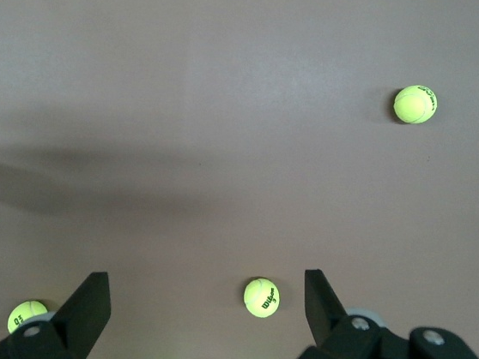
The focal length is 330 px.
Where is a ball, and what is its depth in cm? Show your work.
Position in the image: (415, 105)
Opposite edges: (415, 85), (415, 122)
Size in the image = 122 - 85 = 37 px
Real size ≈ 6.4 cm
Distance = focal length × real size / size in the image = 330 × 6.4 / 37 = 57.1 cm
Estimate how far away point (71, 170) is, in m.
0.64
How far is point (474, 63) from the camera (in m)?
0.60
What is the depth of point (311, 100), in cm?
61.3
